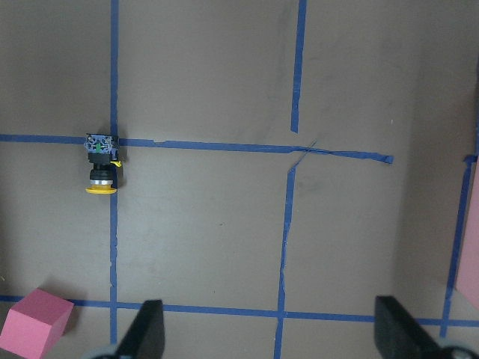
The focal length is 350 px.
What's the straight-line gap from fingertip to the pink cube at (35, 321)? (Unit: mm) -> 418
